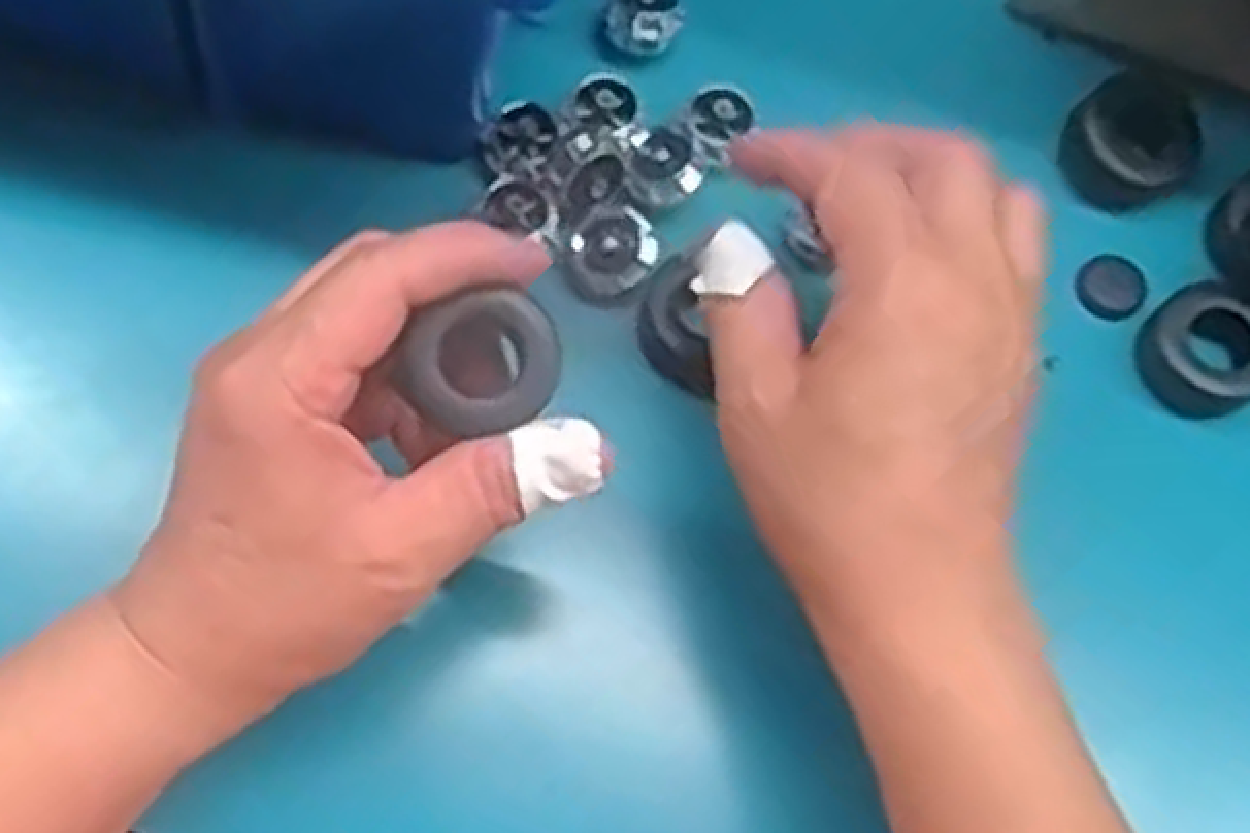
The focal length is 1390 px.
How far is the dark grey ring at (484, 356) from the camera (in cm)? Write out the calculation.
Edge pixels: (384, 365), (561, 365)
Physical size ≈ 4.3 cm
Size in pixels = 561 - 384 = 177 px
Depth = focal length · physical size / size in pixels = 1390 · 4.3 / 177 = 33.8 cm
